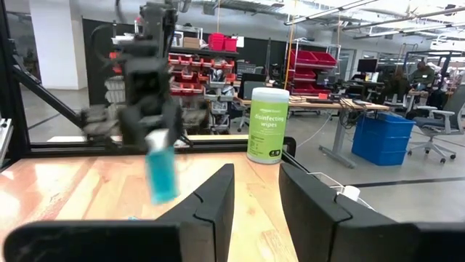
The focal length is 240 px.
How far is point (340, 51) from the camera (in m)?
5.410
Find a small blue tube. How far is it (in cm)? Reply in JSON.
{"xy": [158, 159], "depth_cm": 29.3}
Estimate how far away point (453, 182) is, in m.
2.661
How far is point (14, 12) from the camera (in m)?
4.222
